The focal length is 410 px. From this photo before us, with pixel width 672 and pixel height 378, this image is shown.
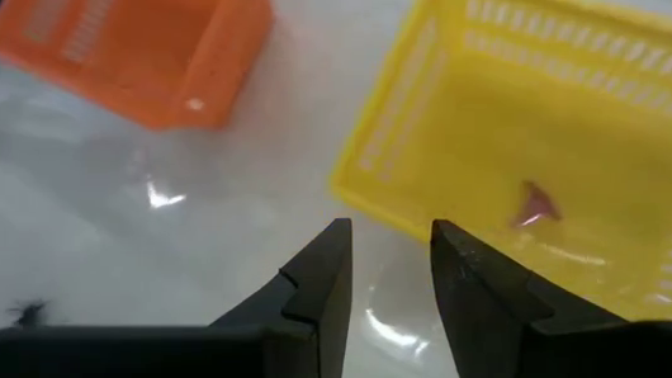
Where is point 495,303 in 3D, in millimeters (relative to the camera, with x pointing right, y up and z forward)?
(27, -19, 69)

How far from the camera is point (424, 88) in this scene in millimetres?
205

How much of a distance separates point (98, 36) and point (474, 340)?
1.070 ft

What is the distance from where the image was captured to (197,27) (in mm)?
277

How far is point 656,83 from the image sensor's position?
16.7 cm

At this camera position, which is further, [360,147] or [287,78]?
[287,78]

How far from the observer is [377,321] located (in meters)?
0.216

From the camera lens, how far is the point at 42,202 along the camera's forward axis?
0.987 feet

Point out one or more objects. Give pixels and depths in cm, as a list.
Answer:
- yellow basket (567, 137): 19.7 cm

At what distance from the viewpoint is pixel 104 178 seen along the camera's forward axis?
0.287 metres

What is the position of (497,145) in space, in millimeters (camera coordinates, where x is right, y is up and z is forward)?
(83, 22, 207)

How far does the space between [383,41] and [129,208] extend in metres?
0.192

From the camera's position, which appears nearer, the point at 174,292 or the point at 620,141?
the point at 620,141

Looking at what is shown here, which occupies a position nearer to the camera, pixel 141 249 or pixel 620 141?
pixel 620 141

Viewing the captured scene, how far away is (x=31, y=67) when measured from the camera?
245mm

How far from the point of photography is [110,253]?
0.275m

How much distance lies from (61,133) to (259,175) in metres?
0.163

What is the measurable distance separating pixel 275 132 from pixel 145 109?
7.1cm
